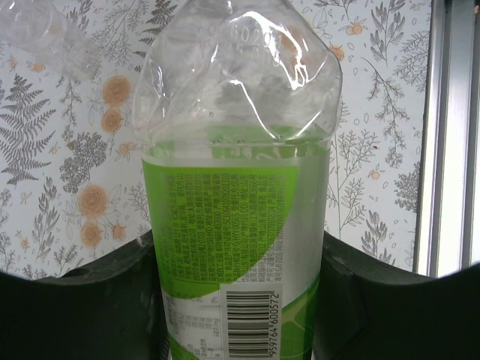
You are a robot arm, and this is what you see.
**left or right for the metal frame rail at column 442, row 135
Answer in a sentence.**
The side of the gripper that the metal frame rail at column 442, row 135 is on is the right.

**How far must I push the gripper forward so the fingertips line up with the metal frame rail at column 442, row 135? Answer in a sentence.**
In the gripper's forward direction, the gap from the tips to the metal frame rail at column 442, row 135 measures 0.158 m.

